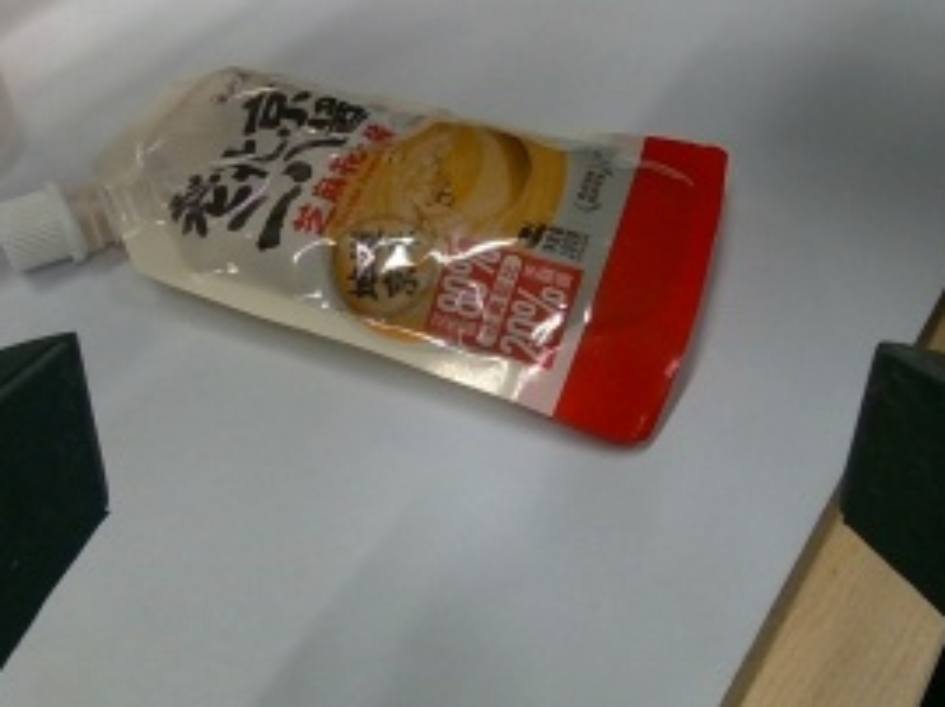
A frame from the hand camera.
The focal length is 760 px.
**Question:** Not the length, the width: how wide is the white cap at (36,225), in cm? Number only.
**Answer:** 1.9

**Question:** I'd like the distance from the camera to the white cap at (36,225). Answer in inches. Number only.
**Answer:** 7.2

